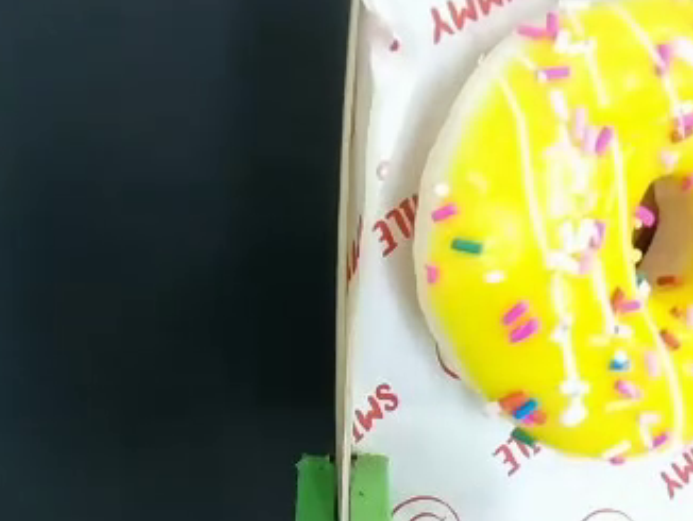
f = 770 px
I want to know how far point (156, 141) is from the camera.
198 mm.
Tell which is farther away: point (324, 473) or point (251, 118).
Point (251, 118).
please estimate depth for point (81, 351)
204 mm.
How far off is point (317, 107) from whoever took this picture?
196 mm.
